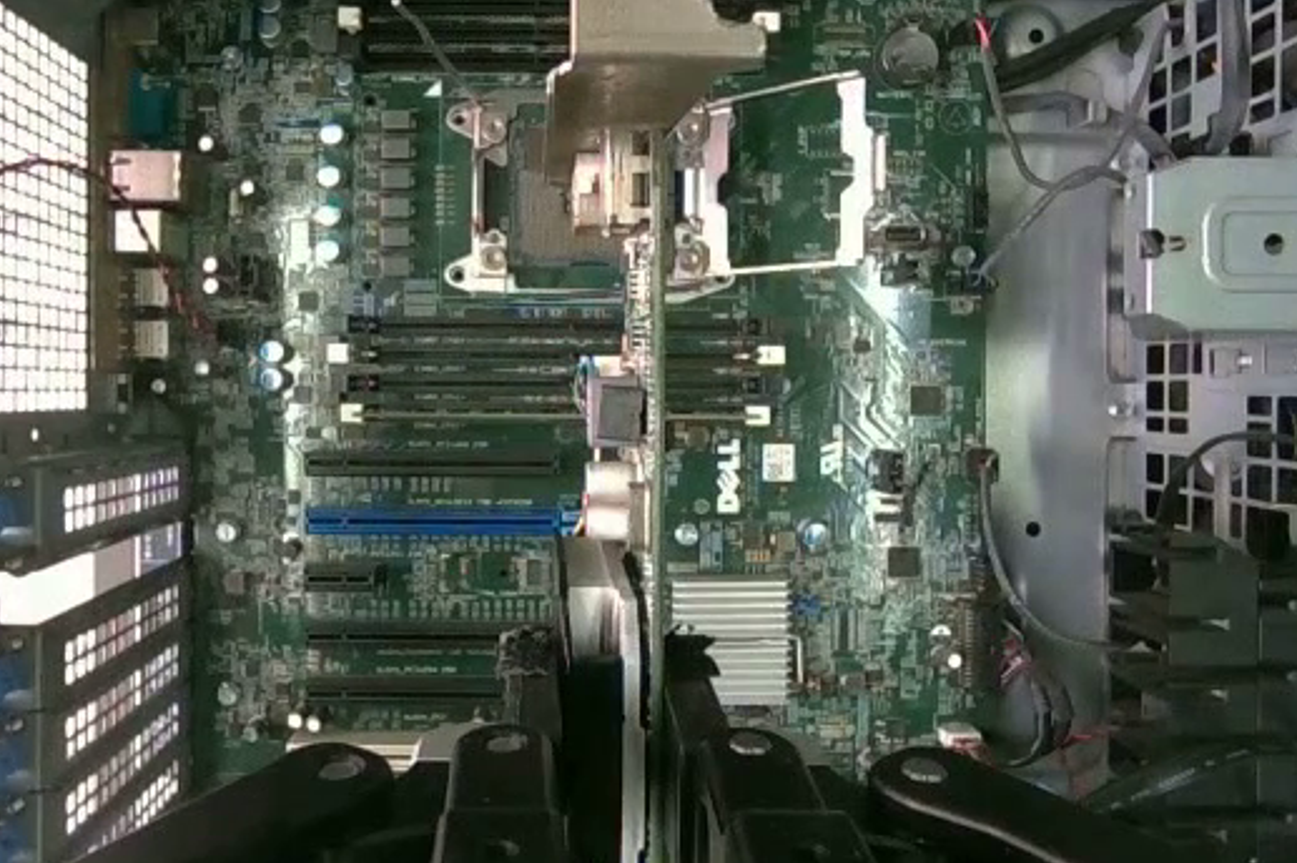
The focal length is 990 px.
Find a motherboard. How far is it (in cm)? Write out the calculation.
Location: (412, 387)
Edges: (155, 368), (983, 351)
Size in the image = sqrt((983 - 155)**2 + (368 - 351)**2) = 828 px
Actual size ~ 29.5 cm
Distance = focal length * actual size / size in the image = 990 * 29.5 / 828 = 35.3 cm
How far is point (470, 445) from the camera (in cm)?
35.2
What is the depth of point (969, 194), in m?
0.354
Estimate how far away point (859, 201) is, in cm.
30.4
